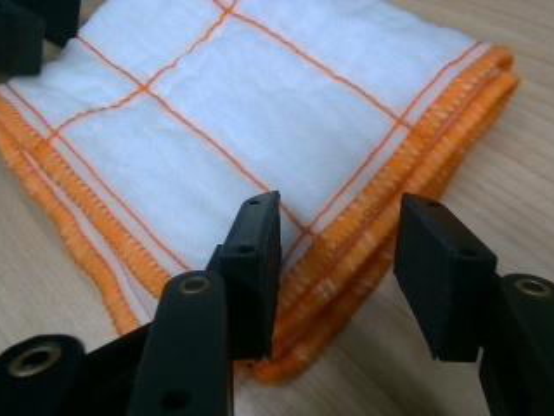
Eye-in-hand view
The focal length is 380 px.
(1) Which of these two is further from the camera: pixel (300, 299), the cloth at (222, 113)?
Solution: The cloth at (222, 113)
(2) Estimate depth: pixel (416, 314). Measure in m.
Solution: About 0.081 m
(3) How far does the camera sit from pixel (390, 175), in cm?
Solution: About 10.9 cm
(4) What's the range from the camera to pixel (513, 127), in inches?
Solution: About 5.0 in
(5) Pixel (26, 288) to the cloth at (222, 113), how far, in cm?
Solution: About 9.0 cm
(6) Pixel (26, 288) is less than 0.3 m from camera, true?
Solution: Yes
